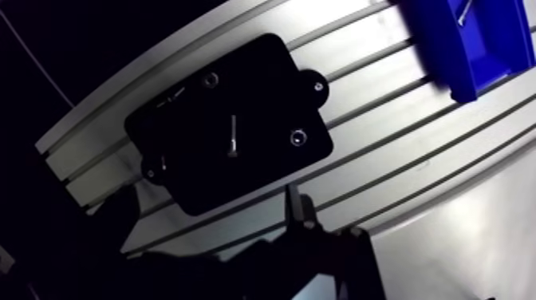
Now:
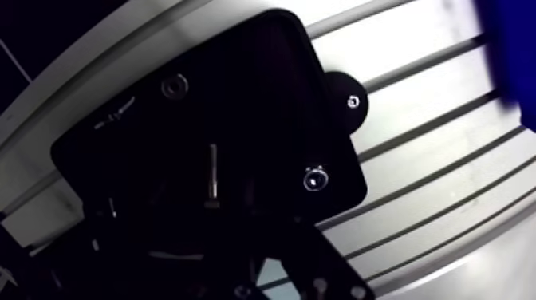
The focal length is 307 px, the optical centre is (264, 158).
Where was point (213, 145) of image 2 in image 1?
[233, 116]
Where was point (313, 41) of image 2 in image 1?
[292, 51]
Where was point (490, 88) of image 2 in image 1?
[423, 75]
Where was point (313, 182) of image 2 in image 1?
[296, 140]
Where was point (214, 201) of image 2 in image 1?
[234, 152]
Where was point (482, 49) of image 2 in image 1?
[413, 47]
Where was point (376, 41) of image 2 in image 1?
[332, 49]
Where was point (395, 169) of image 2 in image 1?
[355, 133]
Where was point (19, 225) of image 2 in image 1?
[83, 186]
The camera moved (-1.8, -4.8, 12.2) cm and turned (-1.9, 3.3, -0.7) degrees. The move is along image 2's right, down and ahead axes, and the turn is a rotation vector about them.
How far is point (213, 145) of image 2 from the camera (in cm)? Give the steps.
In image 1: (233, 116)
Lens distortion: small
Corrected for the turn = (233, 116) rotated by (1.9, -3.3, 0.7) degrees = (215, 105)
Disparity in y = 105 − 145 = -40 px
Pixels from centre = 105 − 158 = -53 px
Depth = (focal length × move down − pixels from centre × move ahead) / disparity = (307 × (-4.8) − (-53) × 12.2) / (-40) = (-1473.6 − (-646.6)) / (-40) = -827 / (-40) = 20.7 cm
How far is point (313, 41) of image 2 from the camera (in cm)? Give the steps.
In image 1: (292, 51)
Lens distortion: too large to triangulate
Depth ≈ 18.1 cm
